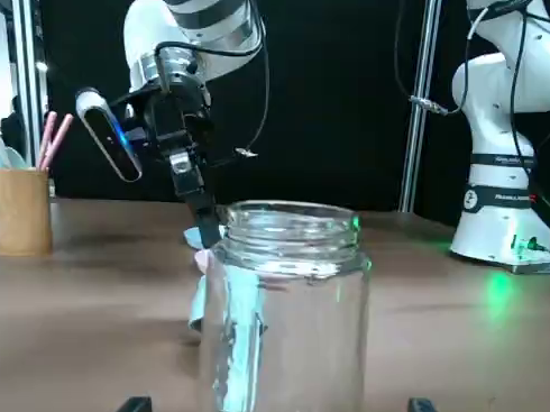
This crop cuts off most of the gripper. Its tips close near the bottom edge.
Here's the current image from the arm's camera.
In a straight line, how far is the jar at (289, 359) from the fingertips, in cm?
It measures 2.0 cm.
